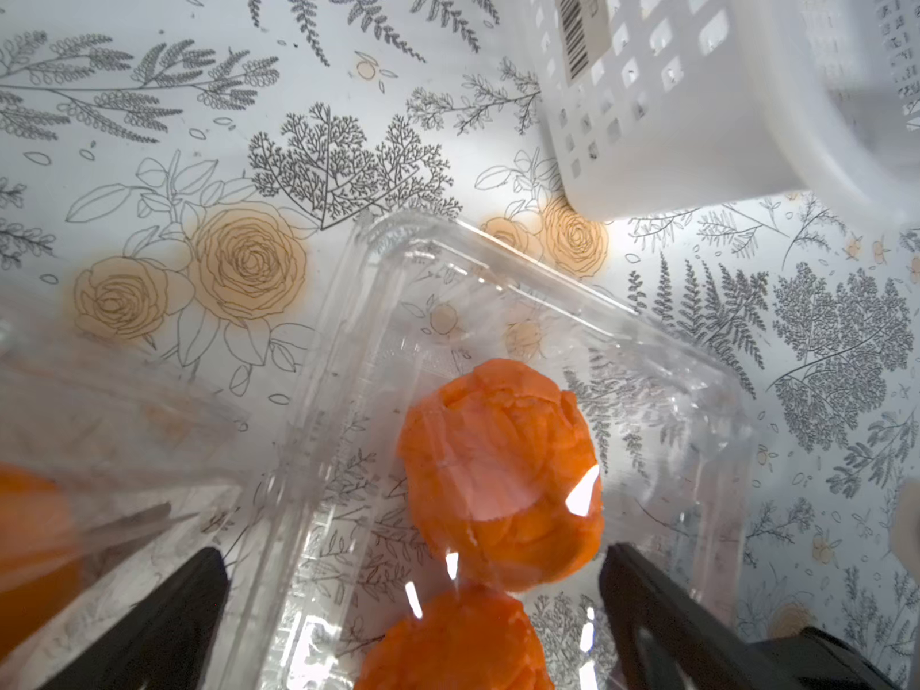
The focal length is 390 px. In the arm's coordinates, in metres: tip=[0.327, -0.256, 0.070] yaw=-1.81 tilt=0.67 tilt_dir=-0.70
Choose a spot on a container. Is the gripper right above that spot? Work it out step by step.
Container: at (440, 303)
Spot straight below the gripper: (363, 504)
Error right in the image ≈ 0.031 m
Error up in the image ≈ 0.074 m
Image right, in the arm's axes = (cos(yaw), sin(yaw)) = (cos(-1.81), sin(-1.81)) = (-0.237, -0.972)
Image up, in the arm's axes = (-sin(yaw), cos(yaw)) = (0.972, -0.237)
Move = error right × image right + error up × image up = 0.031 × (-0.237, -0.972) + 0.074 × (0.972, -0.237) = (0.065, -0.048) m
New position = tip + move = (0.327, -0.256) + (0.065, -0.048) = (0.392, -0.304) m
Distance to move = √(0.065² + (-0.048)²) = 0.081 m
Lined up (within 0.02 m)? 0.081 ≥ 0.02, so no
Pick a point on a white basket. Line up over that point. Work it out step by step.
White basket: at (735, 99)
Spot straight below the gripper: (363, 504)
Error right in the image ≈ 0.067 m
Error up in the image ≈ 0.102 m
Image right, in the arm's axes = (cos(yaw), sin(yaw)) = (cos(-1.81), sin(-1.81)) = (-0.237, -0.972)
Image up, in the arm's axes = (-sin(yaw), cos(yaw)) = (0.972, -0.237)
Move = error right × image right + error up × image up = 0.067 × (-0.237, -0.972) + 0.102 × (0.972, -0.237) = (0.083, -0.089) m
New position = tip + move = (0.327, -0.256) + (0.083, -0.089) = (0.410, -0.345) m
Distance to move = √(0.083² + (-0.089)²) = 0.122 m
Lined up to begin with (within 0.02 m)? 0.122 ≥ 0.02, so no
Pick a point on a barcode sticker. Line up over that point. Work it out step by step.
Barcode sticker: at (585, 25)
Spot straight below the gripper: (363, 504)
Error right in the image ≈ 0.065 m
Error up in the image ≈ 0.158 m
Image right, in the arm's axes = (cos(yaw), sin(yaw)) = (cos(-1.81), sin(-1.81)) = (-0.237, -0.972)
Image up, in the arm's axes = (-sin(yaw), cos(yaw)) = (0.972, -0.237)
Move = error right × image right + error up × image up = 0.065 × (-0.237, -0.972) + 0.158 × (0.972, -0.237) = (0.138, -0.101) m
New position = tip + move = (0.327, -0.256) + (0.138, -0.101) = (0.465, -0.357) m
Distance to move = √(0.138² + (-0.101)²) = 0.171 m
Lined up to begin with (within 0.02 m)? 0.171 ≥ 0.02, so no
